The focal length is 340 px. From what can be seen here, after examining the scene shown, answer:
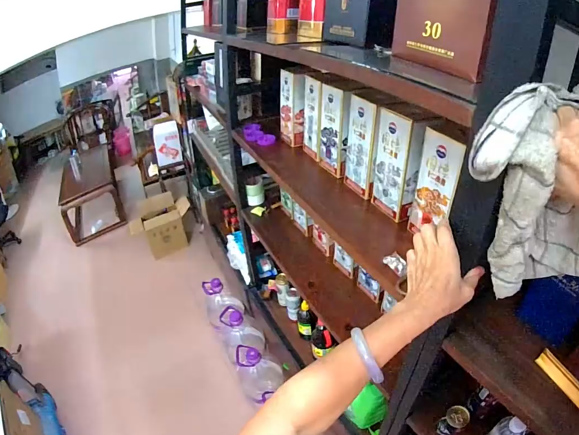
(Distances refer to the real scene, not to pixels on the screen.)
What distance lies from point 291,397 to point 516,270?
263 mm

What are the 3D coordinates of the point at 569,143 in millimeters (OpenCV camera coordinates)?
(209, -63, 193)

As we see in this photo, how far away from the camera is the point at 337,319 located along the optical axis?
94.1cm

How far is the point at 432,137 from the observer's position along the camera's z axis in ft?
1.825

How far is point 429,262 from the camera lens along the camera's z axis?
1.253ft

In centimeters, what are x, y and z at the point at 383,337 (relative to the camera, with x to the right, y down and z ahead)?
(9.6, 12.8, 33.8)

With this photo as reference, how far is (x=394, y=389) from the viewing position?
69.8 centimetres

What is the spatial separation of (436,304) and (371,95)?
464 mm

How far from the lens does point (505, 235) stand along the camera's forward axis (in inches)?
10.59

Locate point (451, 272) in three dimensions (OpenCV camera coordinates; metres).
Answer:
(0.185, 0.063, 0.359)

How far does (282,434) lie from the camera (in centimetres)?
27.6

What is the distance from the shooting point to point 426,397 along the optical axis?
2.075ft

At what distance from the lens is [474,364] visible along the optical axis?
42.7 centimetres

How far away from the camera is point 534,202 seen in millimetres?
224
